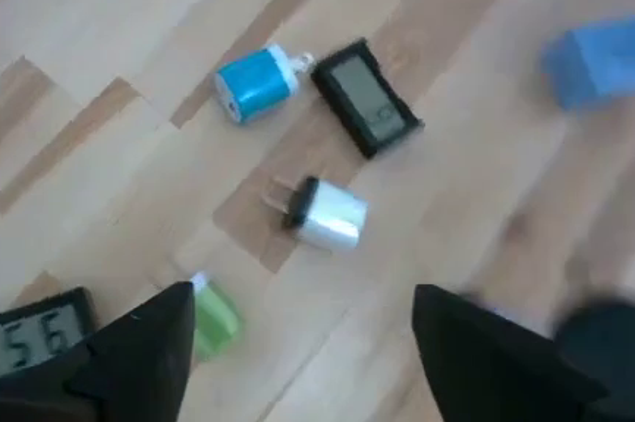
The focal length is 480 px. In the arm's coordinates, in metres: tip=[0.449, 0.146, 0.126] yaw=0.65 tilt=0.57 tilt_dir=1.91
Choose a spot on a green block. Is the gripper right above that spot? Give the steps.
Green block: at (211, 320)
Going straight down, the gripper lands at: (230, 305)
Error right in the picture ≈ -0.010 m
Error up in the picture ≈ -0.008 m
Picture right, in the arm's axes = (cos(yaw), sin(yaw)) = (cos(0.65), sin(0.65)) = (0.796, 0.605)
Picture up, in the arm's axes = (-sin(yaw), cos(yaw)) = (-0.605, 0.796)
Move = error right · picture right + error up · picture up = -0.010 · (0.796, 0.605) + (-0.008) · (-0.605, 0.796) = (-0.003, -0.012) m
Goal = tip + move = (0.449, 0.146) + (-0.003, -0.012) = (0.446, 0.134) m
Distance to move = √((-0.003)² + (-0.012)²) = 0.012 m
Lined up (within 0.02 m)? 0.012 < 0.02, so yes
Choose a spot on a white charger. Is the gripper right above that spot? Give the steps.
White charger: at (324, 213)
Going straight down, the gripper lands at: (230, 305)
Error right in the picture ≈ 0.042 m
Error up in the picture ≈ 0.044 m
Picture right, in the arm's axes = (cos(yaw), sin(yaw)) = (cos(0.65), sin(0.65)) = (0.796, 0.605)
Picture up, in the arm's axes = (-sin(yaw), cos(yaw)) = (-0.605, 0.796)
Move = error right · picture right + error up · picture up = 0.042 · (0.796, 0.605) + 0.044 · (-0.605, 0.796) = (0.007, 0.060) m
Goal = tip + move = (0.449, 0.146) + (0.007, 0.060) = (0.456, 0.206) m
Distance to move = √(0.007² + 0.060²) = 0.060 m
Lined up (within 0.02 m)? 0.060 ≥ 0.02, so no
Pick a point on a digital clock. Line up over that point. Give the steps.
Digital clock: at (25, 340)
Going straight down, the gripper lands at: (230, 305)
Error right in the picture ≈ -0.095 m
Error up in the picture ≈ -0.017 m
Picture right, in the arm's axes = (cos(yaw), sin(yaw)) = (cos(0.65), sin(0.65)) = (0.796, 0.605)
Picture up, in the arm's axes = (-sin(yaw), cos(yaw)) = (-0.605, 0.796)
Move = error right · picture right + error up · picture up = -0.095 · (0.796, 0.605) + (-0.017) · (-0.605, 0.796) = (-0.065, -0.071) m
Goal = tip + move = (0.449, 0.146) + (-0.065, -0.071) = (0.384, 0.075) m
Distance to move = √((-0.065)² + (-0.071)²) = 0.096 m
Lined up already (within 0.02 m)? 0.096 ≥ 0.02, so no
